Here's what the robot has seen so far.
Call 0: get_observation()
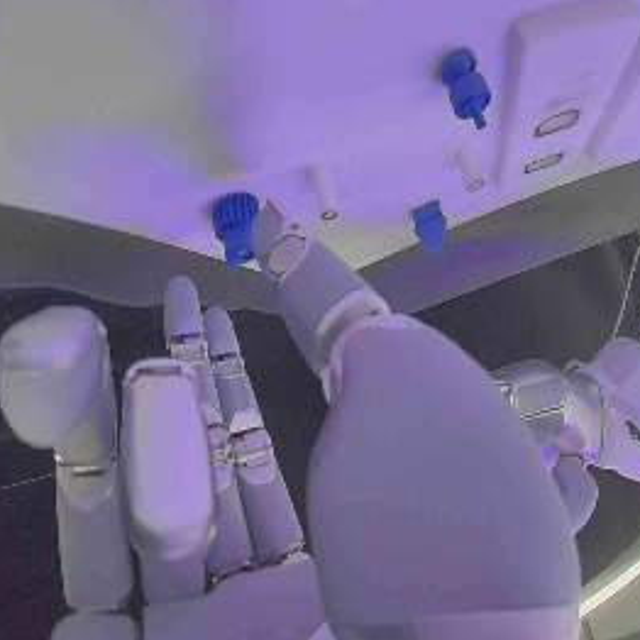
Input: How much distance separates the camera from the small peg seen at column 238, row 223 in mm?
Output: roughly 143mm
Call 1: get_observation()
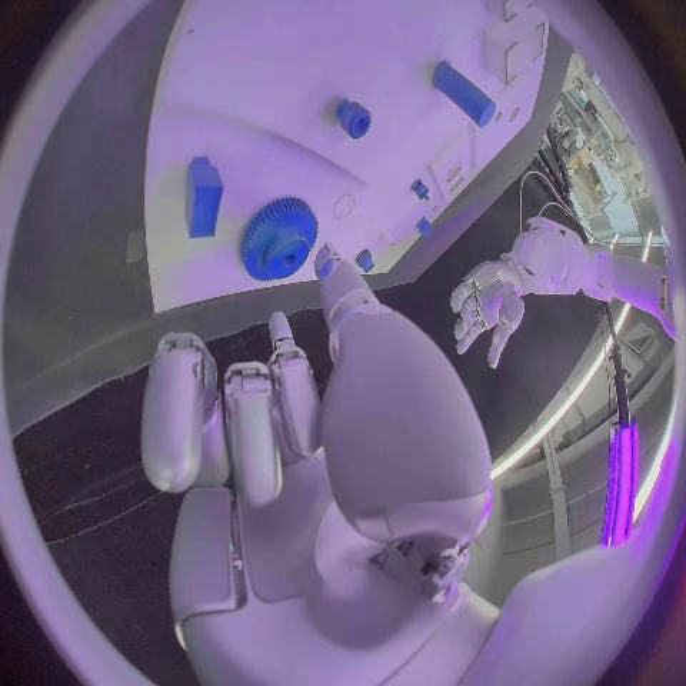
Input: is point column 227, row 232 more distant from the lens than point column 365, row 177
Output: no
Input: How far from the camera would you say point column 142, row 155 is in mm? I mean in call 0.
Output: roughly 101mm
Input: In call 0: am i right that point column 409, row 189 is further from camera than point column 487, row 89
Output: yes
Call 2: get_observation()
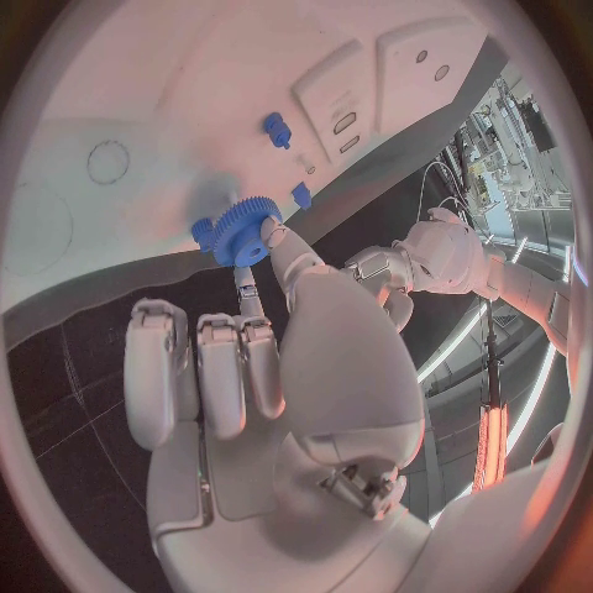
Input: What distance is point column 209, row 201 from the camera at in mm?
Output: roughly 130mm
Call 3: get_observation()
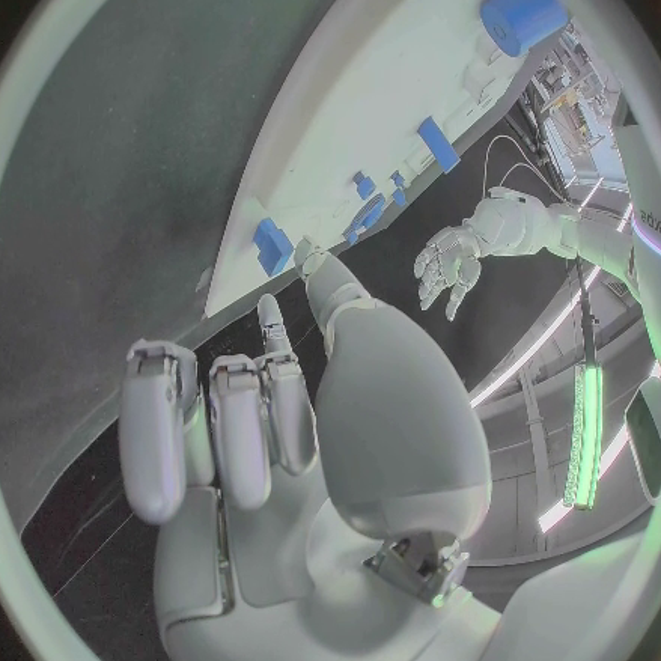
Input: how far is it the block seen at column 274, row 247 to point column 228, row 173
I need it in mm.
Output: roughly 47mm
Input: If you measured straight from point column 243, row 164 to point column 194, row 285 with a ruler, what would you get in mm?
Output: roughly 77mm
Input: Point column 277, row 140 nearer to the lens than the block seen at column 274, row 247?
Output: yes
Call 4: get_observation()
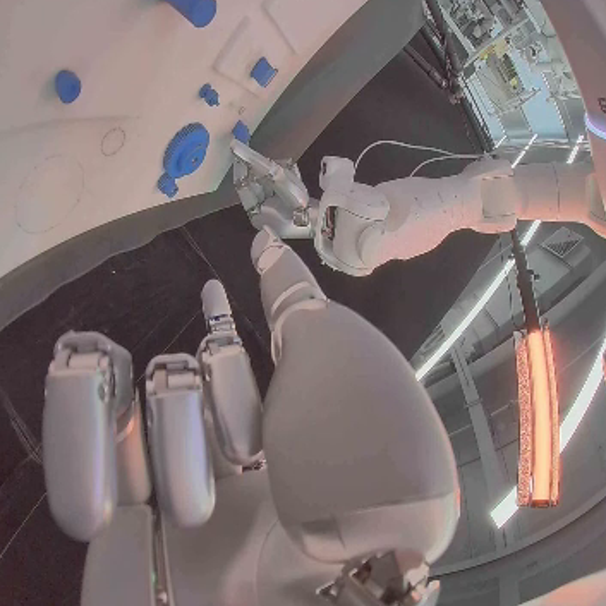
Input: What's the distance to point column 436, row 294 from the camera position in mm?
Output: roughly 1256mm
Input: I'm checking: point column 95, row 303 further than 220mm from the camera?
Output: yes
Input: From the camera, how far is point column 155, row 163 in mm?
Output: roughly 211mm
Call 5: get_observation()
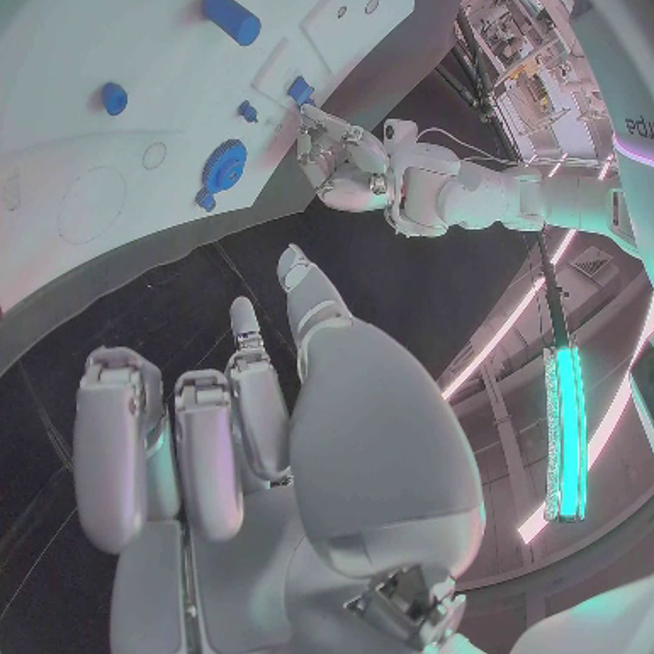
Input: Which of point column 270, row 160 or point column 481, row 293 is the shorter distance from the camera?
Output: point column 270, row 160
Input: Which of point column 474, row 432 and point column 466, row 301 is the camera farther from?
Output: point column 474, row 432
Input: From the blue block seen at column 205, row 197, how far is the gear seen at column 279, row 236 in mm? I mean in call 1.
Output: roughly 63mm
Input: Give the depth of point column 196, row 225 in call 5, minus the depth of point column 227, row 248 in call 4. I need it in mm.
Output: -548mm
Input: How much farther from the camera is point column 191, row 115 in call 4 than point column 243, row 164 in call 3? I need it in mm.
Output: 134mm
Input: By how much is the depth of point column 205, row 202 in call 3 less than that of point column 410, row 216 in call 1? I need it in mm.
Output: 177mm
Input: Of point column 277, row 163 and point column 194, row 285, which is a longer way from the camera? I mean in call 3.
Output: point column 194, row 285
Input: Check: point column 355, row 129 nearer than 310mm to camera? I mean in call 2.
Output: yes
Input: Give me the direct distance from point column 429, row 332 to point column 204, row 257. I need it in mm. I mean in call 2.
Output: roughly 1442mm
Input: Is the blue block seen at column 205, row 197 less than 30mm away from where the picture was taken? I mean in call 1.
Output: no
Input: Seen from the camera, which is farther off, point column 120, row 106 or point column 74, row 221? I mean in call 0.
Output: point column 74, row 221
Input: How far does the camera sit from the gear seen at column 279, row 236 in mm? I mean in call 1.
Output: roughly 118mm
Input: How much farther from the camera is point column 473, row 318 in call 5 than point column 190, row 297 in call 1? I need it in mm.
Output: 1129mm
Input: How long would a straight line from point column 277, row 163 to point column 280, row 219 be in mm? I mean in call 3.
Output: roughly 62mm
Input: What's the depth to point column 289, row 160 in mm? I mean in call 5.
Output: roughly 395mm
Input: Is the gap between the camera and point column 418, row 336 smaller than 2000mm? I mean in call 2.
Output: yes
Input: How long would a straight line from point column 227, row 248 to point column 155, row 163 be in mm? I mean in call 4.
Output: roughly 647mm
